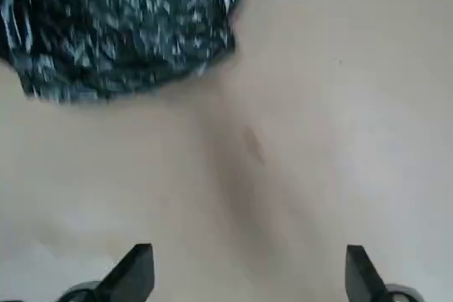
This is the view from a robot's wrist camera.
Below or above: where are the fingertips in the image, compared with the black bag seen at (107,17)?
below
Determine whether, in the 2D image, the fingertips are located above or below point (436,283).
above
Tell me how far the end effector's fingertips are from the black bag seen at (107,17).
about 0.447 meters
